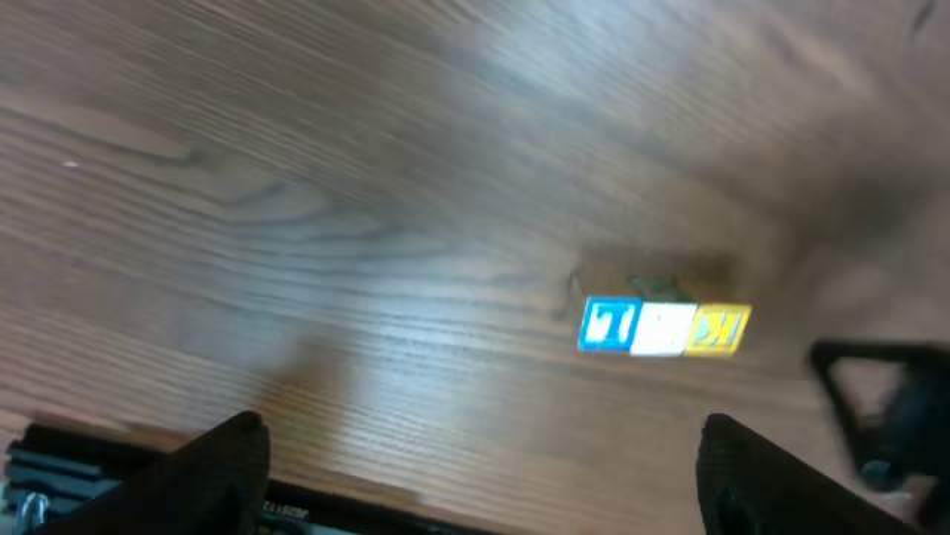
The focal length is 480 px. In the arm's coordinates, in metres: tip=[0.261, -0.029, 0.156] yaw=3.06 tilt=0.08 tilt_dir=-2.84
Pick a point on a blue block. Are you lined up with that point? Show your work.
Blue block: pixel (612, 312)
Spot straight below the gripper: (452, 198)
Error right in the picture: about 0.082 m
Error up in the picture: about -0.054 m
Picture right, in the arm's axes = (cos(yaw), sin(yaw)) = (cos(3.06), sin(3.06)) = (-0.997, 0.082)
Picture up, in the arm's axes = (-sin(yaw), cos(yaw)) = (-0.082, -0.997)
Move = error right * picture right + error up * picture up = 0.082 * (-0.997, 0.082) + (-0.054) * (-0.082, -0.997) = (-0.077, 0.061) m
Target = tip + move = (0.261, -0.029) + (-0.077, 0.061) = (0.184, 0.032) m
Length of the move = sqrt((-0.077)^2 + 0.061^2) = 0.098 m
Lined up (within 0.02 m)? 0.098 >= 0.02, so no
